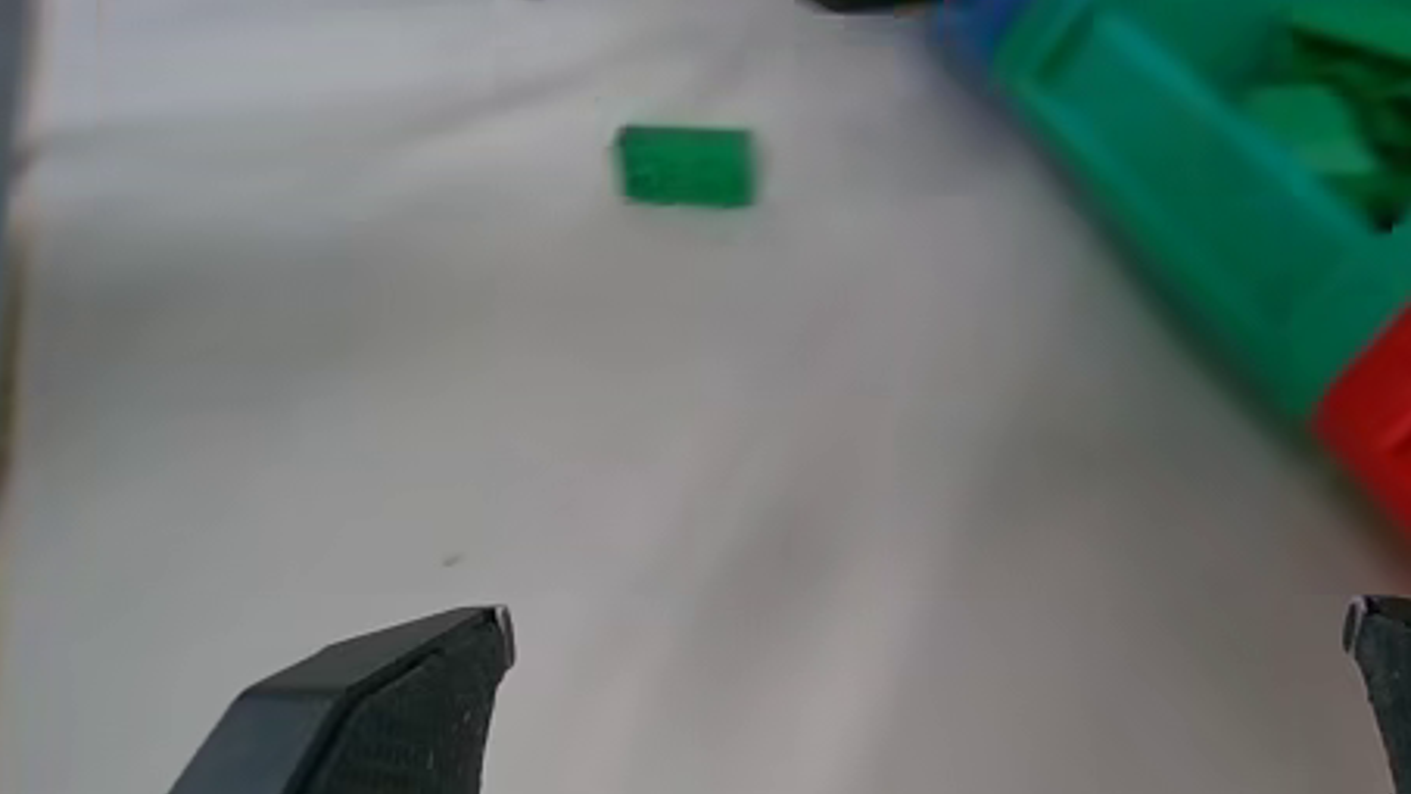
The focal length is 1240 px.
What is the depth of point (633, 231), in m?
0.300
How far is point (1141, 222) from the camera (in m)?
0.249
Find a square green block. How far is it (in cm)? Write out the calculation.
Location: (668, 163)
Endpoints: (617, 164), (754, 169)
Span in pixels = √((754 − 617)² + (169 − 164)²) = 137 px
Real span ≈ 3.2 cm
Distance from the camera = focal length × real span ÷ span in pixels = 1240 × 3.2 ÷ 137 = 29.0 cm
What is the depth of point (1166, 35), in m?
0.272
